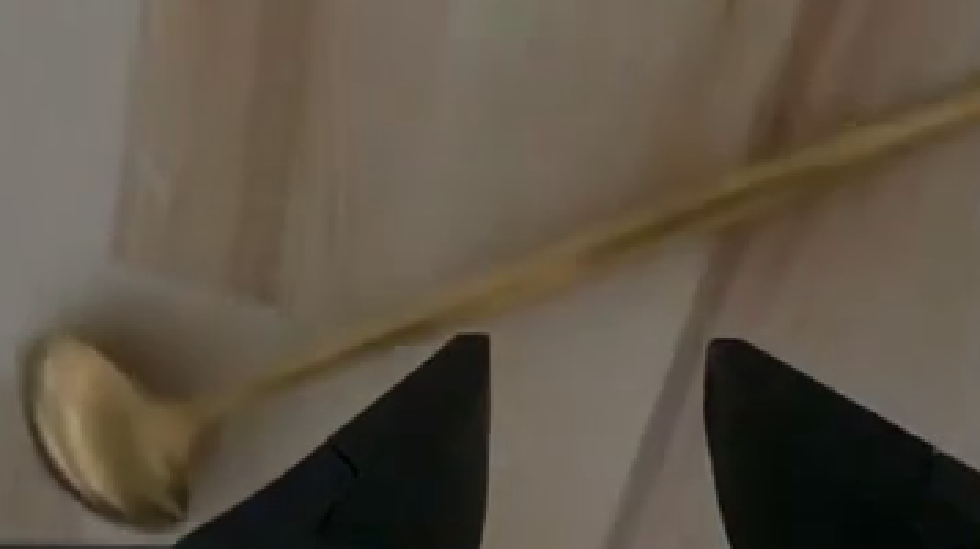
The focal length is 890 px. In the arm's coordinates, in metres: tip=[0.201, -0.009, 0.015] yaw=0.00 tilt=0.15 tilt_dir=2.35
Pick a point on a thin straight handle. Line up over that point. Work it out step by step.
Thin straight handle: pixel (503, 306)
Where the gripper would land: (618, 323)
Offset right in the image ≈ -0.017 m
Offset up in the image ≈ 0.003 m
Image right, in the arm's axes = (cos(yaw), sin(yaw)) = (cos(0.00), sin(0.00)) = (1.000, 0.000)
Image up, in the arm's axes = (-sin(yaw), cos(yaw)) = (0.000, 1.000)
Move = offset right × image right + offset up × image up = -0.017 × (1.000, 0.000) + 0.003 × (0.000, 1.000) = (-0.017, 0.003) m
Goal = tip + move = (0.201, -0.009) + (-0.017, 0.003) = (0.184, -0.006) m
Length of the move = √((-0.017)² + 0.003²) = 0.017 m
Lined up to begin with (within 0.02 m)? 0.017 < 0.02, so yes
